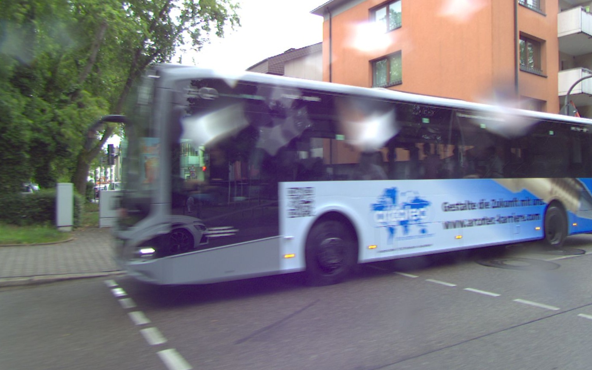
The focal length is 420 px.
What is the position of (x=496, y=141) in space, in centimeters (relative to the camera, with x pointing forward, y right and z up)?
(1178, 565, 119)

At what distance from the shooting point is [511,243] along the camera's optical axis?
9458 millimetres

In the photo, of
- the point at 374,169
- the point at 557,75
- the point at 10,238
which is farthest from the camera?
the point at 557,75

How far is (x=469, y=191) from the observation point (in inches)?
305

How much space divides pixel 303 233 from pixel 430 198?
8.70 feet

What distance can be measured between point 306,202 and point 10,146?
10.2 metres

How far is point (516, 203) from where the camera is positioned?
8591mm

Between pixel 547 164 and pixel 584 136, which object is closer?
pixel 547 164

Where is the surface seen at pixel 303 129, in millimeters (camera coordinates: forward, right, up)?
(8309, 146, 1060)

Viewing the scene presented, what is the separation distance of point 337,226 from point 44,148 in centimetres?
1079

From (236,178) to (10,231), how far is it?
21.3 ft

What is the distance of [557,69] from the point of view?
65.7 feet

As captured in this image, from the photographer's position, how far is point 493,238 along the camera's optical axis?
813cm

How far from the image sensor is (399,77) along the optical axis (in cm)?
2081

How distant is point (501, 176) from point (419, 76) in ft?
41.3

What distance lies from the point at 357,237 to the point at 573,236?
24.7 ft

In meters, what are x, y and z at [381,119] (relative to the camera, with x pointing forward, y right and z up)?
(6.81, 1.40, 1.03)

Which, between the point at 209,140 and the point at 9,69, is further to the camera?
the point at 9,69

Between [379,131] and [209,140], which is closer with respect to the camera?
[209,140]

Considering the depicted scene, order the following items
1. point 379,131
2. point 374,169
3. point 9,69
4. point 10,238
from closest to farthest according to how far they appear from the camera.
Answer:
1. point 379,131
2. point 374,169
3. point 10,238
4. point 9,69

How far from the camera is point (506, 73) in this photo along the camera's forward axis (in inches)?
701

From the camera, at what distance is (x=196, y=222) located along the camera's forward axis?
17.0 ft

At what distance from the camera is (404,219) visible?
6926 mm
